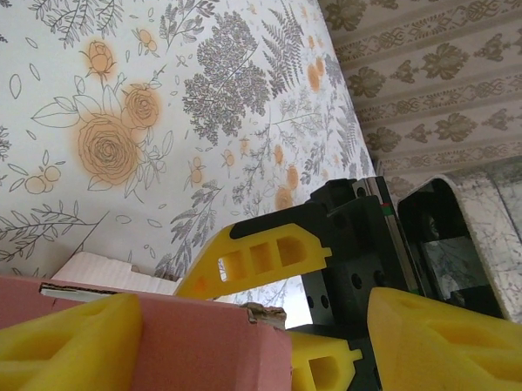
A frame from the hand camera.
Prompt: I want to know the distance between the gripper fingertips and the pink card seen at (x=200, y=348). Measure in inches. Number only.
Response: 0.7

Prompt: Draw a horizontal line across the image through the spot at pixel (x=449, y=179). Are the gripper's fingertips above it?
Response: no

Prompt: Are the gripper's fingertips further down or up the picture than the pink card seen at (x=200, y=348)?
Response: up

